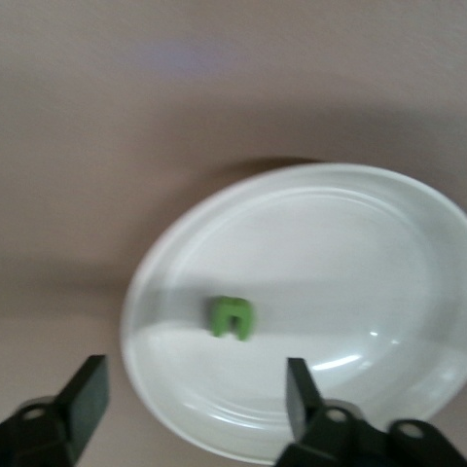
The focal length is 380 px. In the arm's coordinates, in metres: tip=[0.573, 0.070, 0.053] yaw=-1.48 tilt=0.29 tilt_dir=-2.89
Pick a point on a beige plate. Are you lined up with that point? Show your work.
Beige plate: pixel (378, 253)
Going straight down, the gripper lands at: (199, 307)
Offset right in the image: about 0.096 m
Offset up in the image: about 0.031 m
Image right, in the arm's axes = (cos(yaw), sin(yaw)) = (cos(-1.48), sin(-1.48)) = (0.091, -0.996)
Image up, in the arm's axes = (-sin(yaw), cos(yaw)) = (0.996, 0.091)
Move = offset right * image right + offset up * image up = 0.096 * (0.091, -0.996) + 0.031 * (0.996, 0.091) = (0.040, -0.093) m
New position = tip + move = (0.573, 0.070) + (0.040, -0.093) = (0.613, -0.023) m
Length of the move = sqrt(0.040^2 + (-0.093)^2) = 0.101 m
Lined up (within 0.02 m)? 0.101 >= 0.02, so no
